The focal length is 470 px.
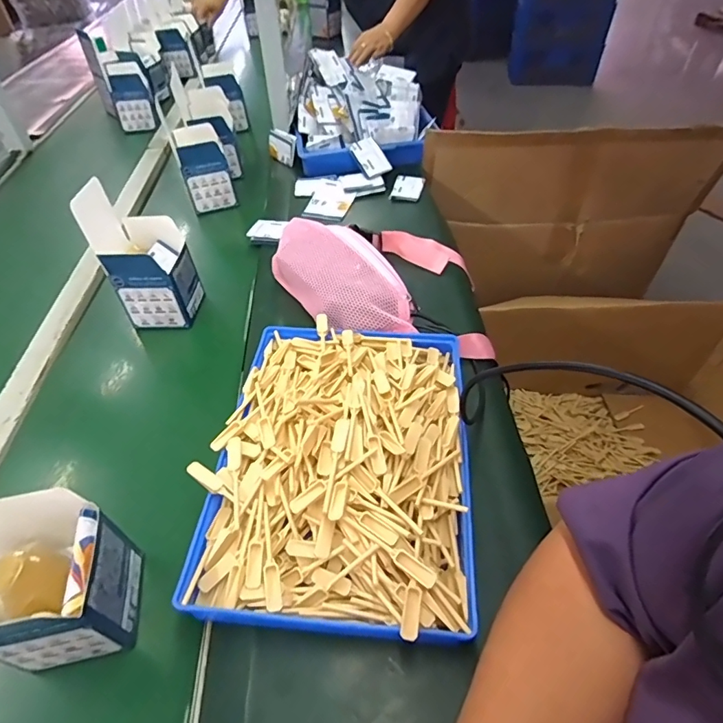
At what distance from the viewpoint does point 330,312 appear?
1.905 feet

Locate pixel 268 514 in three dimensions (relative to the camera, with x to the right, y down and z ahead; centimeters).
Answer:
(-8.2, 13.5, 41.6)

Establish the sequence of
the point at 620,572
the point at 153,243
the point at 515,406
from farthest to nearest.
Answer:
the point at 515,406, the point at 153,243, the point at 620,572

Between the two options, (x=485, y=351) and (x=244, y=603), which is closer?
(x=244, y=603)

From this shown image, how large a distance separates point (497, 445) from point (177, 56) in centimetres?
141.1

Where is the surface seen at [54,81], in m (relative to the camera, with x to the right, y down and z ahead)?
(-0.903, -0.824, 1.392)

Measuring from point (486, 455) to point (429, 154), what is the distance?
64.5 cm

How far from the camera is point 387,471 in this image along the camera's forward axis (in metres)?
0.420

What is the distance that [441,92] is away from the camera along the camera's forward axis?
154.3 cm

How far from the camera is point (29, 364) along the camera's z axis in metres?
0.603

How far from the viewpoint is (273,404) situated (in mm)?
484

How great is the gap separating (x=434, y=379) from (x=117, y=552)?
1.096 feet

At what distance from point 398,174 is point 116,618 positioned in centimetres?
80.3

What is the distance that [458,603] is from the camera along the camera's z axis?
0.360 m

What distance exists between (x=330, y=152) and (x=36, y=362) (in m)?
0.620

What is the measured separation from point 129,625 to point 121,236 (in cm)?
46.5

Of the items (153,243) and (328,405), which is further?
(153,243)

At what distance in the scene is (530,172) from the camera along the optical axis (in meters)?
0.986

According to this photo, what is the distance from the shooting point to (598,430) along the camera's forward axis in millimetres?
983

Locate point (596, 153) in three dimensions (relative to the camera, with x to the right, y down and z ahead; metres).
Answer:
(0.459, -0.407, 0.925)

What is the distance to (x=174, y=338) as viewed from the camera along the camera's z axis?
67.0cm

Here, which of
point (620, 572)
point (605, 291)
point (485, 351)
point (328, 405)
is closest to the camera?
point (620, 572)

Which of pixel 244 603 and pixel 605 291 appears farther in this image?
pixel 605 291
